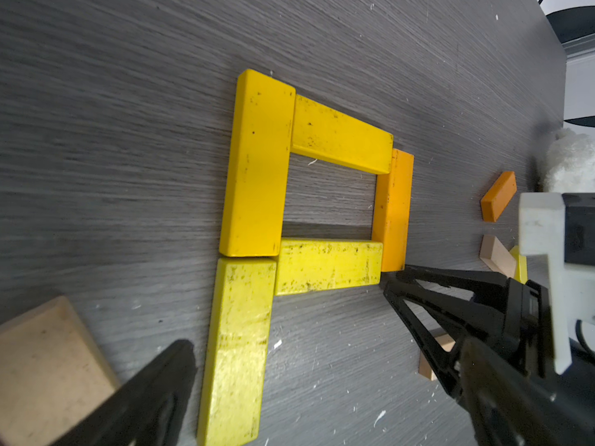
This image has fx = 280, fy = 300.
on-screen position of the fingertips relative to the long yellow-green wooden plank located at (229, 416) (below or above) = Above
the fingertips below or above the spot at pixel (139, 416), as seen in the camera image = Above
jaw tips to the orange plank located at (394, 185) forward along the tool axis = 13.7 centimetres
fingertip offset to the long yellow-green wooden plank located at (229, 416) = Left 4.5 centimetres, down 6.5 centimetres and forward 1.5 centimetres
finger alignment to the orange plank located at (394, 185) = Right 5.8 centimetres and up 0.1 centimetres
